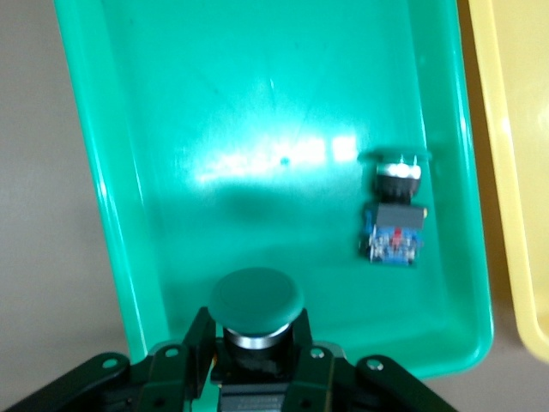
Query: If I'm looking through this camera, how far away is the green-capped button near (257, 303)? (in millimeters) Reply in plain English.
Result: It's roughly 131 millimetres from the lens.
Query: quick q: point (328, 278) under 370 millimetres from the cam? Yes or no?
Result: yes
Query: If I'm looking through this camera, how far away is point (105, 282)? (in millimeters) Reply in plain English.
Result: Looks like 241 millimetres.
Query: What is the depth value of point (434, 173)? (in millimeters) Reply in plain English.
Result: Approximately 243 millimetres.
